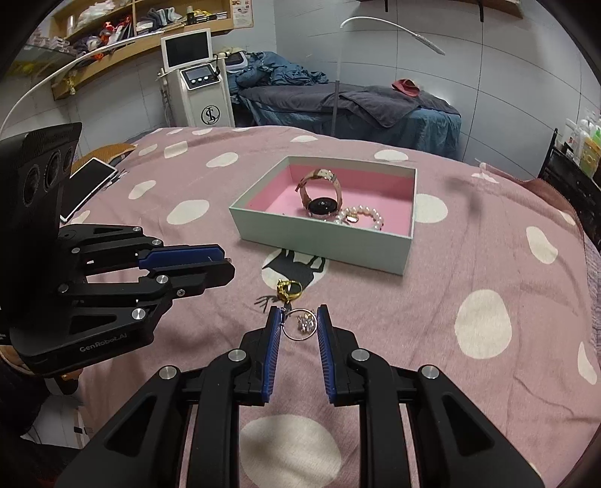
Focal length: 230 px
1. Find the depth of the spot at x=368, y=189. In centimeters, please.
roughly 31.8 centimeters
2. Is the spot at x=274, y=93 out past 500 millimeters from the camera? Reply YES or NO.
YES
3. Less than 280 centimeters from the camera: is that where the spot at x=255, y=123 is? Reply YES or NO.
YES
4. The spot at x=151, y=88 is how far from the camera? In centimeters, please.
roughly 115.6 centimeters
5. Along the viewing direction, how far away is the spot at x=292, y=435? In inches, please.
roughly 4.6 inches
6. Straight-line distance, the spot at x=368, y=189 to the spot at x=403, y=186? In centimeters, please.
roughly 5.3 centimeters
